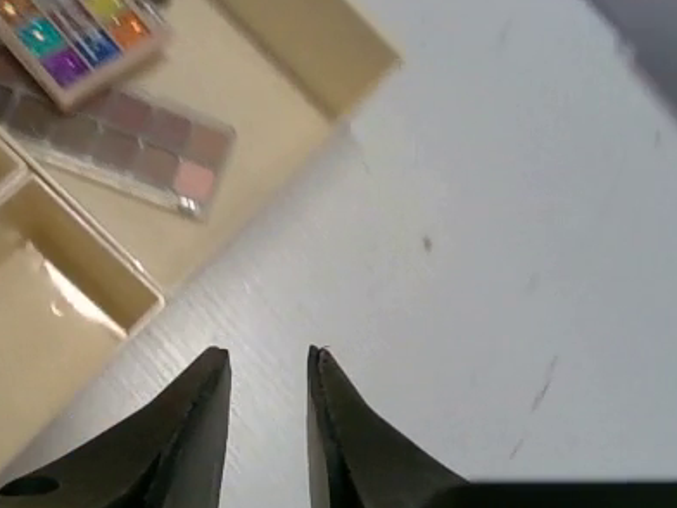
(1) What distance is the spot at pixel (x=335, y=31) from the camera at? Answer in centimeters.
Solution: 34.6
(2) How far does the camera sit from the spot at pixel (x=531, y=244)? Answer in centimeters.
Solution: 42.5
(3) Less than 10 cm from the camera: is that where the spot at pixel (x=28, y=12) is?
Solution: no
(4) Any idea how far the spot at pixel (x=461, y=413) is from the spot at pixel (x=213, y=441)? Answer in centimeters.
Solution: 27.4
